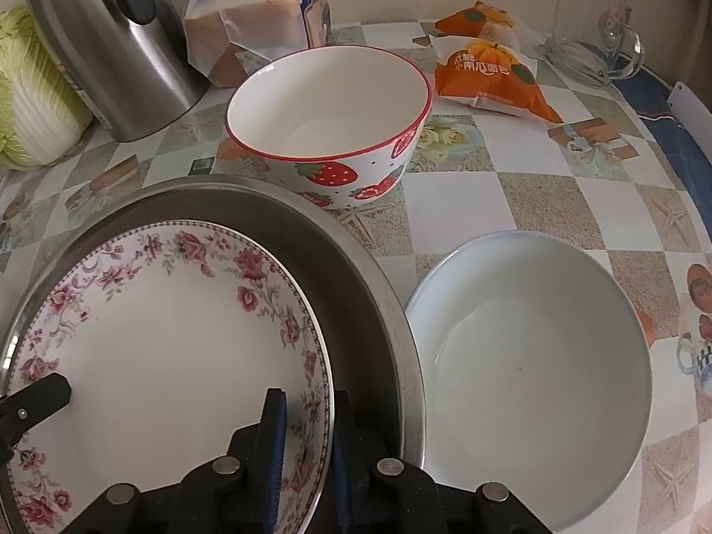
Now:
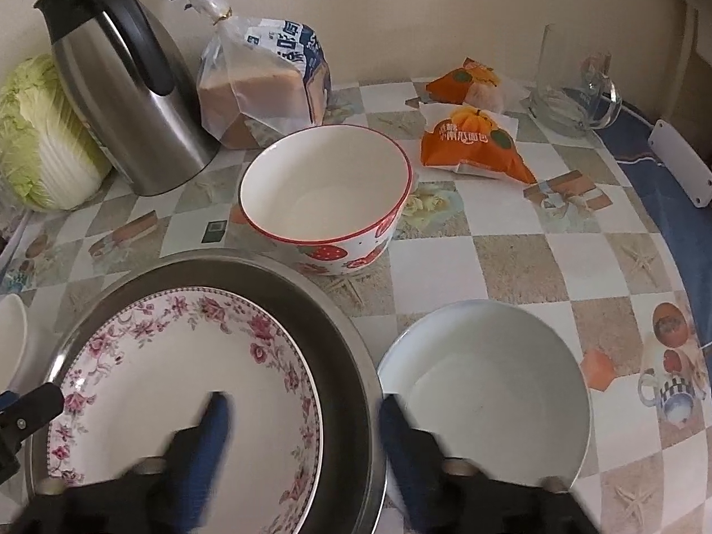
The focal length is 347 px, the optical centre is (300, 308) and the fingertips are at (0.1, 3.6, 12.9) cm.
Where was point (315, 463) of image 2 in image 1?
[324, 442]
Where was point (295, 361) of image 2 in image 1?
[295, 305]
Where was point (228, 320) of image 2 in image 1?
[210, 260]
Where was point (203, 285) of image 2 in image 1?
[181, 218]
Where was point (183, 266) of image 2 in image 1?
[159, 199]
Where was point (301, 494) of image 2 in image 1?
[305, 485]
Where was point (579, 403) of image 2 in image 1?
[638, 361]
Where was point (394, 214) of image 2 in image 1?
[413, 132]
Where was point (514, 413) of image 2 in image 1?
[561, 373]
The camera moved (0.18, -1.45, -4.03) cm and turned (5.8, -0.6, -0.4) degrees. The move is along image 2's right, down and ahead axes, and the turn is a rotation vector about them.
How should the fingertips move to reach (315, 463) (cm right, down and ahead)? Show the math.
Match in image 1: (324, 442)
Lens distortion: too large to triangulate
Estimated depth ≈ 13.7 cm
Right of the camera ≈ 0.7 cm
Down from the camera ≈ 6.6 cm
From the fingertips = (right, down, depth) - fingertips = (0.7, 6.6, 13.7) - (0.1, 3.6, 12.9) = (0.6, 3.0, 0.8) cm
If I closed now, would that point be between the fingertips? no
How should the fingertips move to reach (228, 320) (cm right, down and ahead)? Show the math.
Match in image 1: (210, 260)
Lens distortion: too large to triangulate
Estimated depth ≈ 20.3 cm
Right of the camera = (x - centre x) × depth / focal length = (228 - 300) × 20.3 / 347 = -4.2 cm
Down from the camera = (y - centre y) × depth / focal length = (320 - 308) × 20.3 / 347 = 0.7 cm
From the fingertips = (right, down, depth) - fingertips = (-4.2, 0.7, 20.3) - (0.1, 3.6, 12.9) = (-4.3, -2.9, 7.4) cm
If I closed now, would that point be between the fingertips? no
